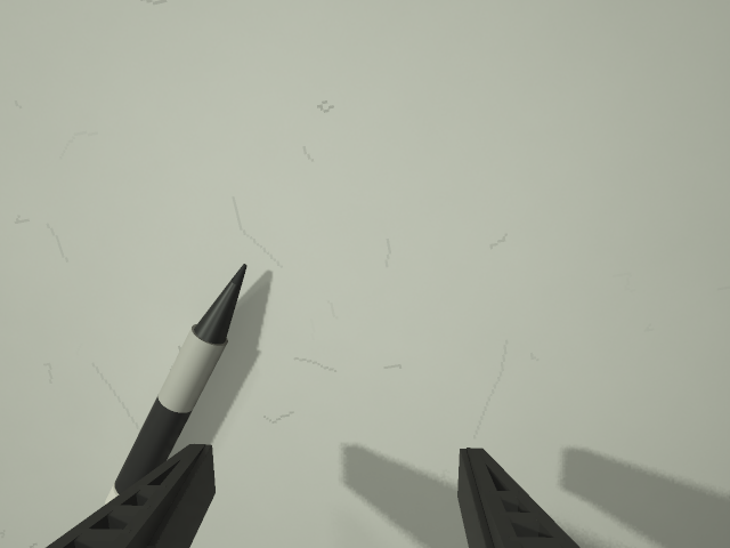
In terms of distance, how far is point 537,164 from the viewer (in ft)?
0.455

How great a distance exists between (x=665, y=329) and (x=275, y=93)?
0.124 meters

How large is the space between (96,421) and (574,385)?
0.465ft

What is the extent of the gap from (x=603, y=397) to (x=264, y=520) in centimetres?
10.9

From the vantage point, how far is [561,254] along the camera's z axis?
0.144m

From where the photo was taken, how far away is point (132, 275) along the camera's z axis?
0.489 feet

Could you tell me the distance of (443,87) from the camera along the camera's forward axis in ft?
0.443

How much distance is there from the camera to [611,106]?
0.135 meters

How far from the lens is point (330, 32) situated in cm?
13.3

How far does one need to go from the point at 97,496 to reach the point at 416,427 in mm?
102

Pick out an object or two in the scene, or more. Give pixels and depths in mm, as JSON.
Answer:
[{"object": "pen", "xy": [180, 388], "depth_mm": 145}]

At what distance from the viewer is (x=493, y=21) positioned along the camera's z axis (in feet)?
0.430

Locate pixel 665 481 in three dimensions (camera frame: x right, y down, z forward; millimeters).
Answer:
(90, 62, 159)

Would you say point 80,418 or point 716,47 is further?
point 80,418

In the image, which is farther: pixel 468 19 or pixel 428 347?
pixel 428 347

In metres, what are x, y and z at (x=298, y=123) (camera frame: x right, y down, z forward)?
(-0.017, -0.039, 0.138)

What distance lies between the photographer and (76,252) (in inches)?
5.83
